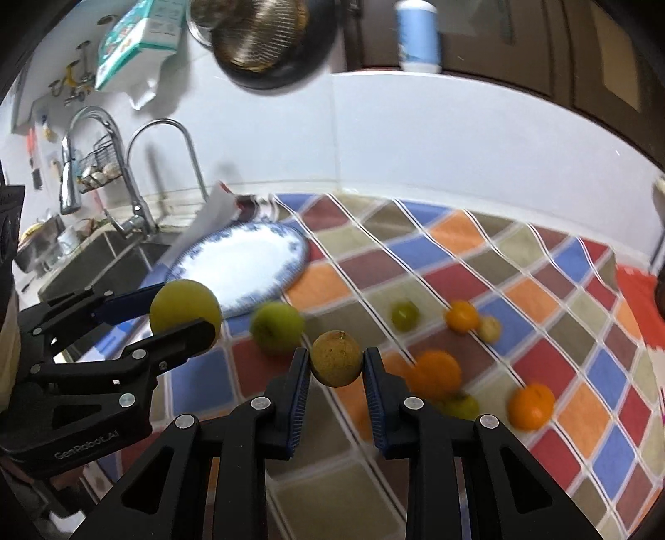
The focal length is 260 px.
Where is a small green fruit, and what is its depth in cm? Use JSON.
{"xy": [278, 325], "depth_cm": 20.8}
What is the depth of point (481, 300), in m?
0.260
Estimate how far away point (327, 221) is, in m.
0.414
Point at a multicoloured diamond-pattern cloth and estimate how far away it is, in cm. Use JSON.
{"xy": [331, 499], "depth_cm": 13.2}
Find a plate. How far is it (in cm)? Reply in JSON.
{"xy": [245, 263], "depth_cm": 34.5}
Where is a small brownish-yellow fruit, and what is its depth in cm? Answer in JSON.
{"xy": [336, 355], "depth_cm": 10.6}
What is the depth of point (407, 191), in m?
0.374
